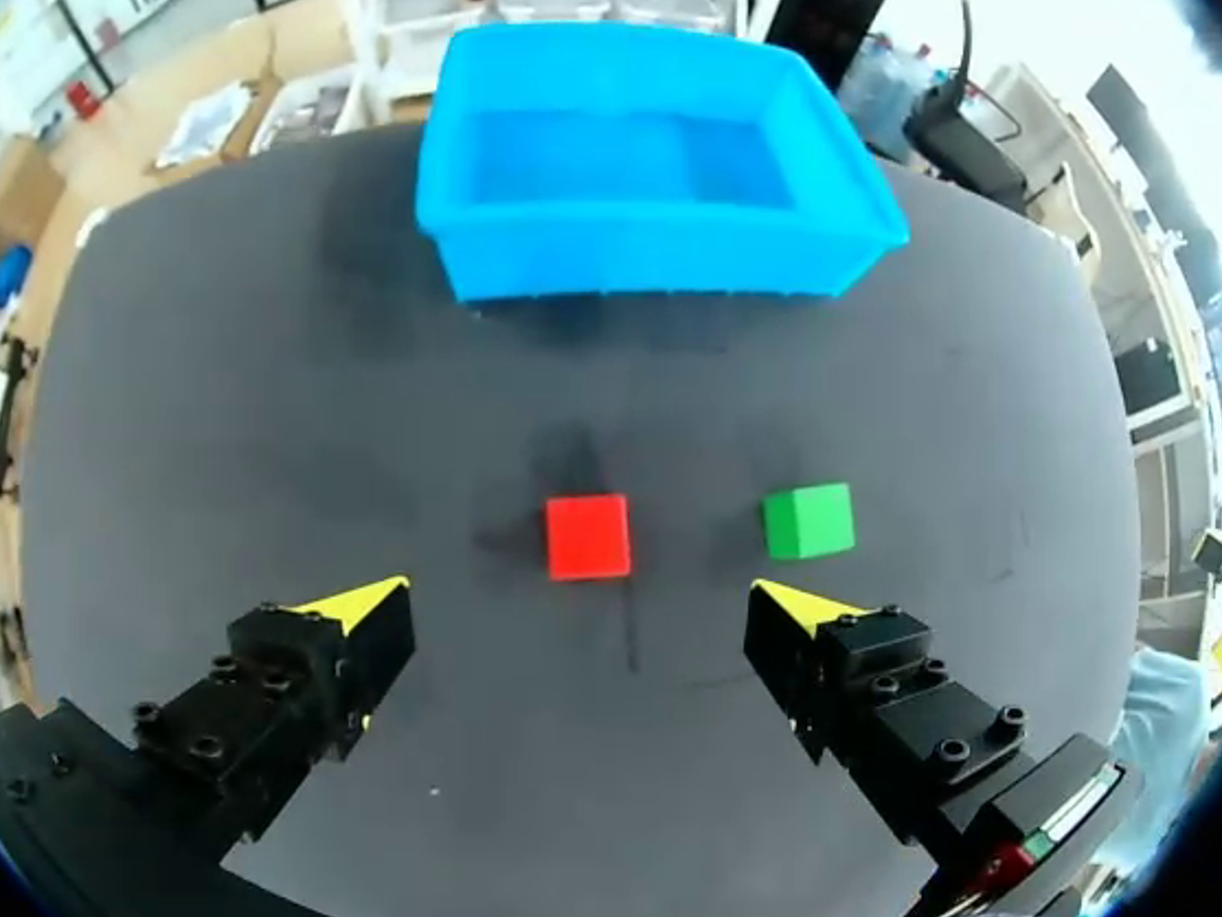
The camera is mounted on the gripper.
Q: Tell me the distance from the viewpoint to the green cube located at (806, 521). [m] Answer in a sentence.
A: From the lens, the green cube located at (806, 521) is about 0.176 m away.
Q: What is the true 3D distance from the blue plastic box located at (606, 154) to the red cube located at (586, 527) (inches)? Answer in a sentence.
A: distance from the blue plastic box located at (606, 154) to the red cube located at (586, 527) is roughly 8.7 in
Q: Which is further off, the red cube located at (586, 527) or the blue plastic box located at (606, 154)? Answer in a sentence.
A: Of the red cube located at (586, 527) and the blue plastic box located at (606, 154), the camera is farther from the blue plastic box.
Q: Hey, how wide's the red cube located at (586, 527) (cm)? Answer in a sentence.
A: Measured across, the red cube located at (586, 527) comes to 2.9 cm.
